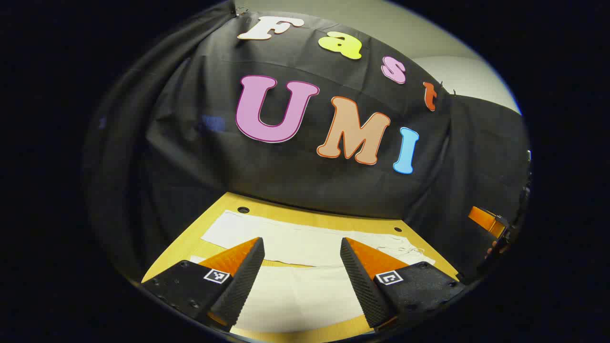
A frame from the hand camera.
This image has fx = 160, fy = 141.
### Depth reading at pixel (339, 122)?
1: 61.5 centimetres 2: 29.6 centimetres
1

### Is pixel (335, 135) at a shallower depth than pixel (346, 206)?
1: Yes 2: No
1

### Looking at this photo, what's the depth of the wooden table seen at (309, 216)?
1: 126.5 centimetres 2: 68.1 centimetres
2

